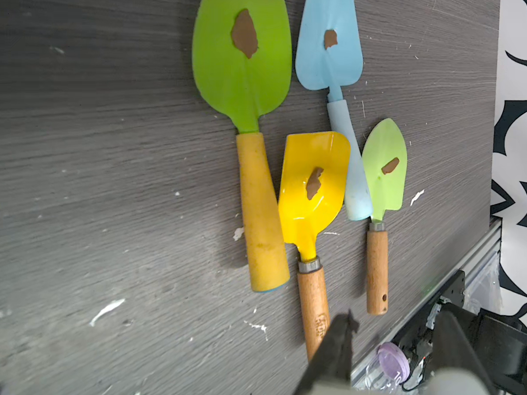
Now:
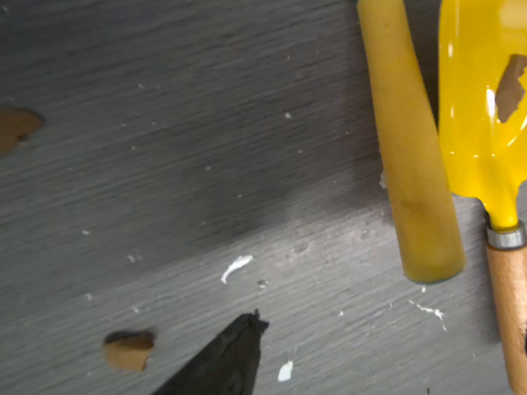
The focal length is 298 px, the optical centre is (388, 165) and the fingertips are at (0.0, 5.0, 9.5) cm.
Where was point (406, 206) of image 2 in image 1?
[260, 246]
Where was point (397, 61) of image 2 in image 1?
[260, 170]
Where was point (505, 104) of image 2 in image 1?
[311, 191]
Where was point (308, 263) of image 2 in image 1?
[171, 300]
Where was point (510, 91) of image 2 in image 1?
[313, 184]
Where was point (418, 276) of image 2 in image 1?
[261, 288]
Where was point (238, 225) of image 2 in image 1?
[118, 274]
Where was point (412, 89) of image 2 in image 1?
[267, 184]
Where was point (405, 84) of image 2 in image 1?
[264, 182]
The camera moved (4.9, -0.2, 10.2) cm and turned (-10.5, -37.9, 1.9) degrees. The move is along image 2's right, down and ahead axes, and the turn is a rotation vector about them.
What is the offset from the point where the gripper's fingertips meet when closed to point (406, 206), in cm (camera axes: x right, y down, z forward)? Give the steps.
Same point in image 1: (260, 246)
Lens distortion: small
Corrected for the turn = (260, 246) rotated by (10.5, 37.9, -1.9) degrees = (469, 186)
Disparity in x = 469 - 406 = 63 px
Pixels from centre = 469 - 388 = 81 px
Depth = (focal length × move right - pixels from centre × move ahead) / disparity = (298 × 4.9 - 81 × 10.2) / 63 = (1460.2 - 826.2) / 63 = 634 / 63 = 10.1 cm
Right of the camera = (x - centre x) × depth / focal length = (406 - 388) × 10.1 / 298 = 0.6 cm
Down from the camera = (y - centre y) × depth / focal length = (206 - 165) × 10.1 / 298 = 1.4 cm
From the fingertips = (right, down, depth) - fingertips = (0.6, 1.4, 10.1) - (0.0, 5.0, 9.5) = (0.6, -3.6, 0.6) cm
If I closed now, would that point be between the fingertips? no
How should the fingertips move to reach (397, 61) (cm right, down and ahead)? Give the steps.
Same point in image 1: (260, 170)
Lens distortion: small
Corrected for the turn = (260, 170) rotated by (10.5, 37.9, -1.9) degrees = (465, 115)
Disparity in x = 465 - 397 = 68 px
Pixels from centre = 465 - 388 = 77 px
Depth = (focal length × move right - pixels from centre × move ahead) / disparity = (298 × 4.9 - 77 × 10.2) / 68 = (1460.2 - 785.4) / 68 = 674.8 / 68 = 9.9 cm
Right of the camera ≈ 0.3 cm
Down from the camera ≈ -3.2 cm
From the fingertips = (right, down, depth) - fingertips = (0.3, -3.2, 9.9) - (0.0, 5.0, 9.5) = (0.3, -8.2, 0.4) cm
If I closed now, would that point be between the fingertips? no
